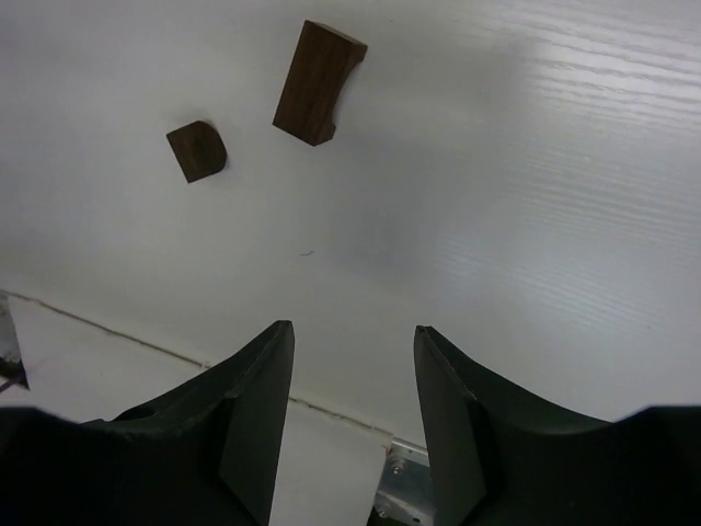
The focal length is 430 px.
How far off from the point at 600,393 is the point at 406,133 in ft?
0.716

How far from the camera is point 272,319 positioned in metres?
0.351

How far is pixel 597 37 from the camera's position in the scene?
21.4 cm

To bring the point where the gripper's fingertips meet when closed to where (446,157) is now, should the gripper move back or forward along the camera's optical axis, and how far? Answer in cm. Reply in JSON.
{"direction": "forward", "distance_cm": 11.0}

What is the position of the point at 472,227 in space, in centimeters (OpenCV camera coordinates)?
(7.2, -2.6, 27.1)

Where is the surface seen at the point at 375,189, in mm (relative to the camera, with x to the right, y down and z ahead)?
(11, -51, 280)

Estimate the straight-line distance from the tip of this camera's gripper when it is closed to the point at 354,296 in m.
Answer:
0.170

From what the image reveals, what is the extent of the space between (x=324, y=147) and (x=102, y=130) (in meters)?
0.180

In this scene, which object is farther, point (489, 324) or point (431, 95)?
point (489, 324)

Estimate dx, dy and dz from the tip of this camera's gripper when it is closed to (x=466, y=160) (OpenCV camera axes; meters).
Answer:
(0.067, -0.086, 0.107)

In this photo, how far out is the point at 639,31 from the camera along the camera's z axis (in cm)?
20.8

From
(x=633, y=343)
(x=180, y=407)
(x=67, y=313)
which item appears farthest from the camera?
(x=67, y=313)

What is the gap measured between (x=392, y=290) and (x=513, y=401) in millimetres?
229

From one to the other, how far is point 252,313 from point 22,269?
25.4 cm

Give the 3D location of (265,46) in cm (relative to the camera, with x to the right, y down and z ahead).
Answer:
(-5.7, -13.6, 26.3)

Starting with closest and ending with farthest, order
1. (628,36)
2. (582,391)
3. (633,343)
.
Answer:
(628,36), (633,343), (582,391)

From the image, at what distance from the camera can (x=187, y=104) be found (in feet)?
0.963

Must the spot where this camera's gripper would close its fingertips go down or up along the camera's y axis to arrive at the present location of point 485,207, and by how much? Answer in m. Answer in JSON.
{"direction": "up", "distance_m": 0.059}

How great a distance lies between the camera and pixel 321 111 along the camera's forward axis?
0.786ft

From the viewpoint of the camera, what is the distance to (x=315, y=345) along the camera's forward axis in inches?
13.71

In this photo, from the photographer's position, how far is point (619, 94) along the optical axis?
0.221 meters

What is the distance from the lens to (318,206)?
0.975 feet

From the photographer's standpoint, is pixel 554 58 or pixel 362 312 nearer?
pixel 554 58

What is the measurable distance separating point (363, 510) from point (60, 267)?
1.203ft

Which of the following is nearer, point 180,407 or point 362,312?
point 180,407

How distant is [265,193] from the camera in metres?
0.305

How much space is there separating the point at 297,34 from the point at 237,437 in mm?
245
